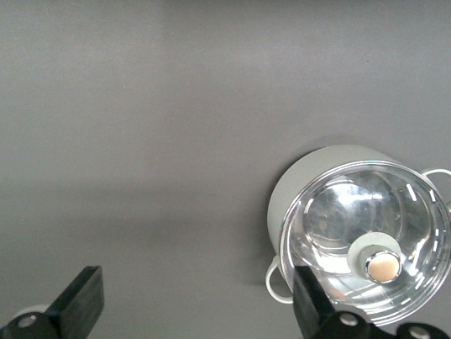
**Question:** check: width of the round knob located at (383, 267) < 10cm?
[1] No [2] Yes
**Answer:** 2

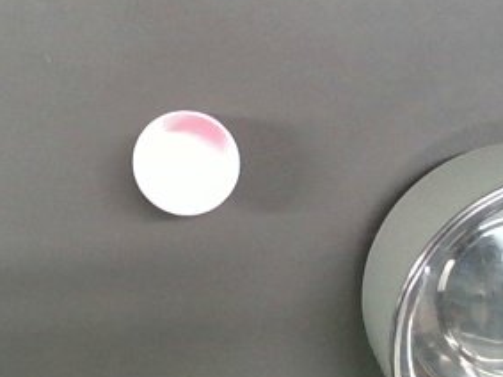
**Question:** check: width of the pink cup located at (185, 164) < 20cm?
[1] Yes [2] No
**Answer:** 1

